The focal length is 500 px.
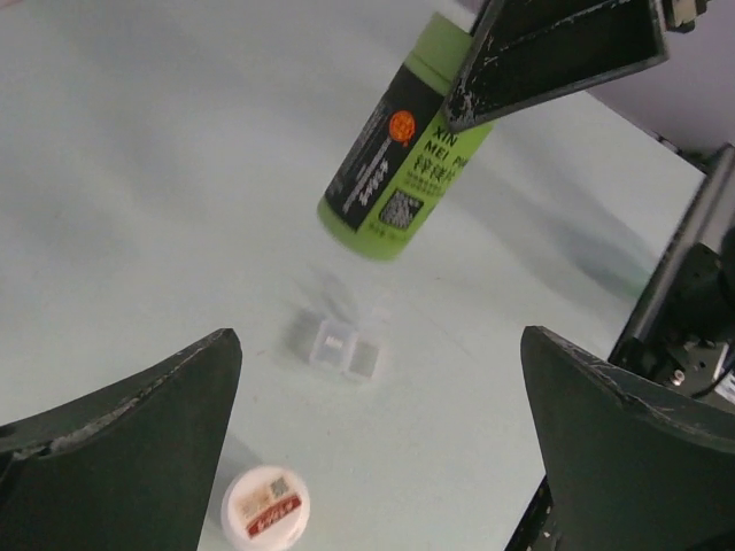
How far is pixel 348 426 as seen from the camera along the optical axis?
390 mm

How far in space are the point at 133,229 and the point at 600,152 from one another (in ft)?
1.750

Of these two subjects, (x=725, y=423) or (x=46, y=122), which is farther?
(x=46, y=122)

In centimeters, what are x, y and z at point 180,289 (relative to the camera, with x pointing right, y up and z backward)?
(-15.5, -1.2, -41.7)

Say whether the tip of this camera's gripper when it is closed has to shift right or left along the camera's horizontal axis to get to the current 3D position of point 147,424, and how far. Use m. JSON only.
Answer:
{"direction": "left", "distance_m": 0.045}

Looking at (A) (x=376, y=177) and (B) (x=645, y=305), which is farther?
(B) (x=645, y=305)

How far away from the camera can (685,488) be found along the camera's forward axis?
6.7 centimetres

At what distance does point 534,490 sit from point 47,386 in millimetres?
380

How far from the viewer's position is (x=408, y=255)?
476mm

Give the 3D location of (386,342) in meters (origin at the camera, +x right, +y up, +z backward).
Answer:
(0.017, -0.058, -0.430)

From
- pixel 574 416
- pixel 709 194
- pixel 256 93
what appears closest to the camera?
pixel 574 416

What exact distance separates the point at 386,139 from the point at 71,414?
0.550 ft

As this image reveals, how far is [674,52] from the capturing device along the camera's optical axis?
628 millimetres

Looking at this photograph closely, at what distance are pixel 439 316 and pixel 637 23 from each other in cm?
31.6

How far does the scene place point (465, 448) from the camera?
1.311 ft

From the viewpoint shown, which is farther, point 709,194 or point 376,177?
point 709,194

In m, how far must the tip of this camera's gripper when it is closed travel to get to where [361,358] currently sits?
0.274

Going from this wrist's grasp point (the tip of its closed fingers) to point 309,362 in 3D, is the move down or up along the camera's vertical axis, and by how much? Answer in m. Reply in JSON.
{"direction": "down", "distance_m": 0.052}

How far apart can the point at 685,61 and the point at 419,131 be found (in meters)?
0.618

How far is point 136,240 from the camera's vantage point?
430mm

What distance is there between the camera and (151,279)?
0.416 meters

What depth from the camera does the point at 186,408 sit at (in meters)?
0.111

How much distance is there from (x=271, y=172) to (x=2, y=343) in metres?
0.261

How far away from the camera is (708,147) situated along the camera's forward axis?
0.676 m

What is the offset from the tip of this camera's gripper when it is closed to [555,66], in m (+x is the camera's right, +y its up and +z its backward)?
(0.065, 0.095, -0.027)

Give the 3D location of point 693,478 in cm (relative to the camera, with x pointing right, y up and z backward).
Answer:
(4.4, -2.8, -6.5)

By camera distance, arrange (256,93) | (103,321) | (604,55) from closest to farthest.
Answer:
(604,55) < (103,321) < (256,93)
